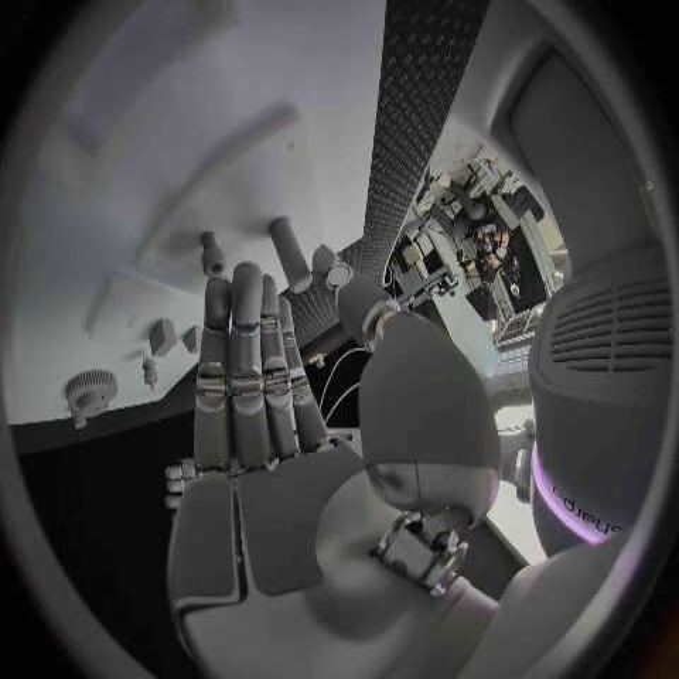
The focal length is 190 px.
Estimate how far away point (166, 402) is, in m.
0.28
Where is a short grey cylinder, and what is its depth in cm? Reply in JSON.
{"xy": [297, 275], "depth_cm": 11.3}
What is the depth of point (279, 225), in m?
0.12
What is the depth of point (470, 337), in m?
2.92
